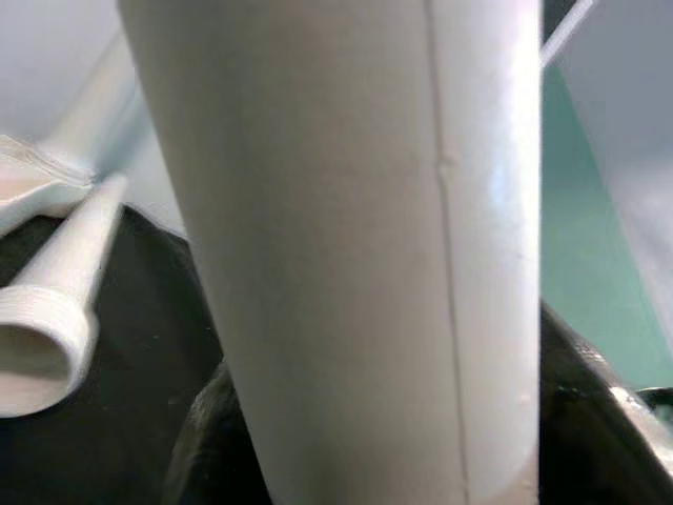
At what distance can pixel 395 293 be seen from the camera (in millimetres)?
54

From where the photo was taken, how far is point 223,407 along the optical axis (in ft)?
0.204

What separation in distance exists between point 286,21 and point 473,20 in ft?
0.072

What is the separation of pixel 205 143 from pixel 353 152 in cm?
1.7

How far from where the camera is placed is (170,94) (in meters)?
0.050

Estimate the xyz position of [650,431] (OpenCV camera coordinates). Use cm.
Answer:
(4.1, 2.4, 5.5)

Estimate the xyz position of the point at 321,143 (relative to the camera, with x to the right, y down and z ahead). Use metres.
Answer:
(-0.002, -0.011, 0.049)

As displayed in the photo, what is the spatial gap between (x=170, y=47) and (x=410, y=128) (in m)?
0.028

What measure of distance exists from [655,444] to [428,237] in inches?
1.54

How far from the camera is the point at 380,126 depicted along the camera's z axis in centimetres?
4.9

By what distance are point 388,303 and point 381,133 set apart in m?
0.021

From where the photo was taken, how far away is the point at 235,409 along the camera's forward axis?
0.062 m

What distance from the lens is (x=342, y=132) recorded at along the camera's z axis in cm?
4.9

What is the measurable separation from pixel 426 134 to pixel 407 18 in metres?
0.013

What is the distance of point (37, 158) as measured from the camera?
349 millimetres

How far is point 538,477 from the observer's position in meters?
0.061

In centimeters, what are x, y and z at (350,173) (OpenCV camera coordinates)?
(0.2, -0.8, 5.0)

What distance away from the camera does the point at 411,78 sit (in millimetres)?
49
